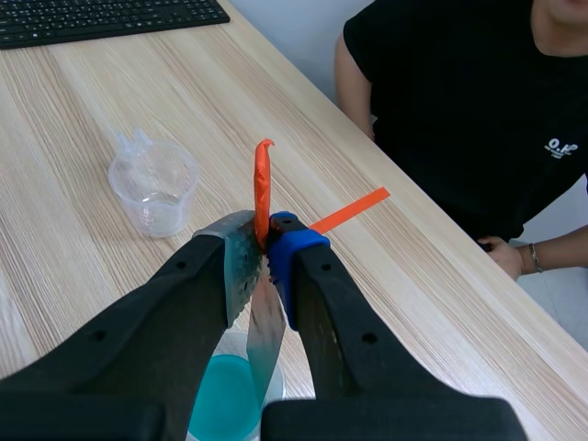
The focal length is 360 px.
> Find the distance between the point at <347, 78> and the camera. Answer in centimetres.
71.4 cm
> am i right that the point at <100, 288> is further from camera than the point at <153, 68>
nope
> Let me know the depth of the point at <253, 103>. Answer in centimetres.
63.0 cm
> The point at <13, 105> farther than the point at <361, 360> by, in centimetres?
44.2 cm
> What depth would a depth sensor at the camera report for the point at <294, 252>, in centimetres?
10.1 cm
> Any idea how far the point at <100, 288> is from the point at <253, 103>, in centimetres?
39.1 cm
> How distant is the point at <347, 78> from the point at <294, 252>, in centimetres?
68.5 cm
